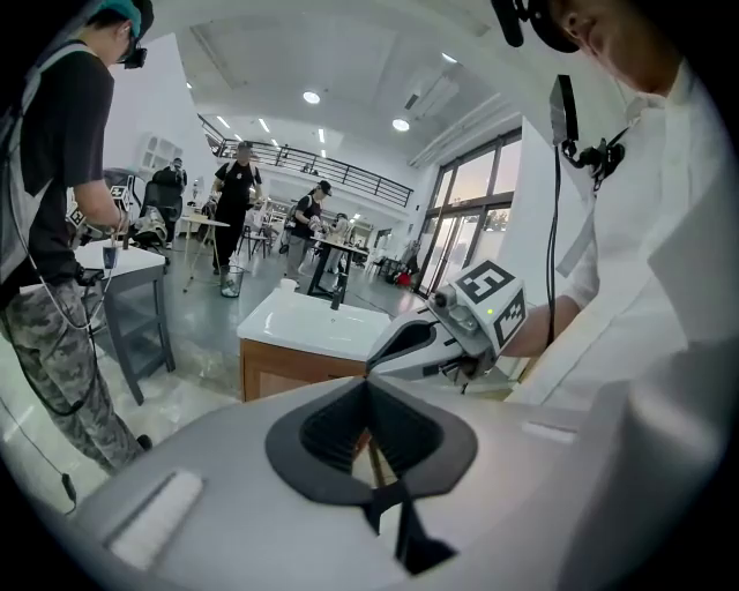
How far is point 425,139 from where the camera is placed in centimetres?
384.4

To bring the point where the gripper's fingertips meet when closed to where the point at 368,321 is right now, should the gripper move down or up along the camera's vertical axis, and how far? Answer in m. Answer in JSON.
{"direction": "down", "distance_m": 0.070}

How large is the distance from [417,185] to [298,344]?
20.423 feet

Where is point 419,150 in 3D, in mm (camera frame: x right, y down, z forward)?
(1602, -4449, 4379)

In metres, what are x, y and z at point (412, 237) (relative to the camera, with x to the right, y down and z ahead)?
(1.372, -1.750, 5.096)

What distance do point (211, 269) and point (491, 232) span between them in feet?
14.829

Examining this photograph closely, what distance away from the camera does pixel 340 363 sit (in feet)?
1.716

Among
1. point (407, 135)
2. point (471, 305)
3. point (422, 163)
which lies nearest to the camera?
point (471, 305)

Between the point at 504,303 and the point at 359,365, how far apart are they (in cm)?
48.0

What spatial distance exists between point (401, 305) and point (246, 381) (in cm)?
285.0

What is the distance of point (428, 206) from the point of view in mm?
4830

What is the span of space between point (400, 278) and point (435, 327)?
4.910 meters

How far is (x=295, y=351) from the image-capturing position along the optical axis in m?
0.484

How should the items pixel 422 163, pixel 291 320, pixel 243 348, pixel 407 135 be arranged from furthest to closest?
pixel 422 163, pixel 407 135, pixel 291 320, pixel 243 348

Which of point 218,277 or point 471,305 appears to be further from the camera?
point 218,277

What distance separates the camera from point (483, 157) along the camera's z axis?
113.60 inches

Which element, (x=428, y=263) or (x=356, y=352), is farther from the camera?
(x=428, y=263)

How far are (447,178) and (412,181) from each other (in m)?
1.318

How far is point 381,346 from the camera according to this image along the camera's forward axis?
0.201 metres

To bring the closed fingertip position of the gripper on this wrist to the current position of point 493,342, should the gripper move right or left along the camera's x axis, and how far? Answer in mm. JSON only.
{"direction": "right", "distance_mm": 118}

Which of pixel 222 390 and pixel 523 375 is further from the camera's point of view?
pixel 523 375

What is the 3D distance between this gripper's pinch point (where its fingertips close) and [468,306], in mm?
123

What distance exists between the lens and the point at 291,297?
74.9 centimetres

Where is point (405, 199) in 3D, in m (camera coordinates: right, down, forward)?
(1.263, -3.171, 5.311)

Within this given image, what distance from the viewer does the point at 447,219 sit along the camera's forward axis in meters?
3.998

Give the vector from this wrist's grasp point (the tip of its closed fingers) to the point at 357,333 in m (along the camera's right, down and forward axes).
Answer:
(-0.047, 0.093, 0.541)

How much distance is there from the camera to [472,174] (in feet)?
10.505
